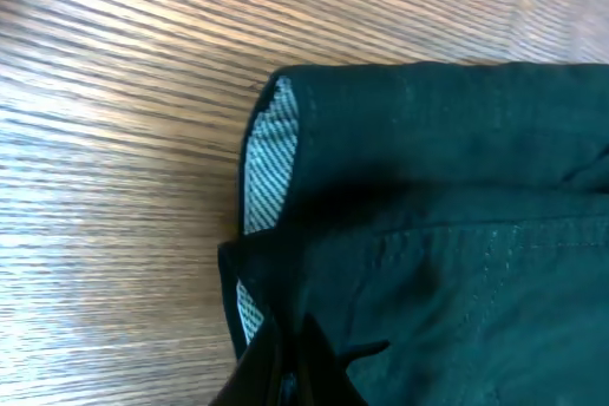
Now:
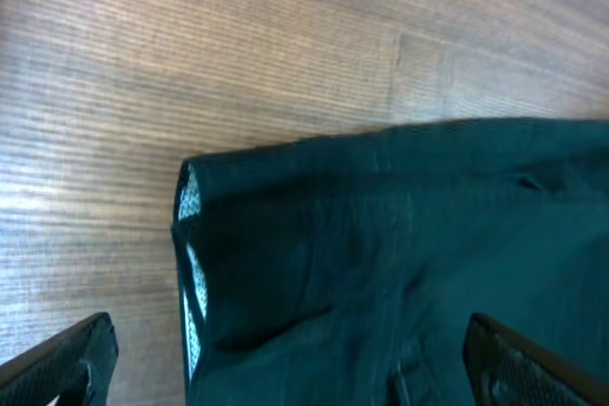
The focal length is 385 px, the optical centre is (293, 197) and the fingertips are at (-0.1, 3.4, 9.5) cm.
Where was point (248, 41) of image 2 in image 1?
out of view
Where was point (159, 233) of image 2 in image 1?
[230, 164]
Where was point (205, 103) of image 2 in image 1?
[299, 1]
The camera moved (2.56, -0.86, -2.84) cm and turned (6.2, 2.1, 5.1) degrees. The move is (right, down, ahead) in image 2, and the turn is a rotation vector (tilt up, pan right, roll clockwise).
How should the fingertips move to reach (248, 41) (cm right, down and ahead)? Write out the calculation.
Same point in image 1: out of view, so can't triangulate
Depth ≈ 14.8 cm
Right of the camera = (x - centre x) * depth / focal length = (248 - 293) * 14.8 / 385 = -1.7 cm
Down from the camera = (y - centre y) * depth / focal length = (41 - 197) * 14.8 / 385 = -6.0 cm
Offset = (right, down, depth) - fingertips = (-1.7, -6.0, 14.8) - (-0.1, 3.4, 9.5) = (-1.6, -9.4, 5.3) cm
Would the fingertips close on that exact spot? no
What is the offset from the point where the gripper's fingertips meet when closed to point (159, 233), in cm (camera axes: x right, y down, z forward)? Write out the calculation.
Same point in image 1: (230, 164)
Lens distortion: small
With the camera's turn undone = (230, 164) rotated by (-6.2, -2.1, -5.1) degrees = (215, 212)
Shift in x = 215 - 159 = 56 px
Pixels from centre = 215 - 293 = -78 px
Depth = (focal length * move right - pixels from centre * move ahead) / shift = (385 * 2.56 - (-78) * (-2.84)) / 56 = (985.6 - 221.52) / 56 = 764.08 / 56 = 13.6 cm
Right of the camera = (x - centre x) * depth / focal length = (159 - 293) * 13.6 / 385 = -4.7 cm
Down from the camera = (y - centre y) * depth / focal length = (233 - 197) * 13.6 / 385 = 1.3 cm
Offset = (right, down, depth) - fingertips = (-4.7, 1.3, 13.6) - (-0.1, 3.4, 9.5) = (-4.6, -2.1, 4.1) cm
Would the fingertips close on that exact spot? no
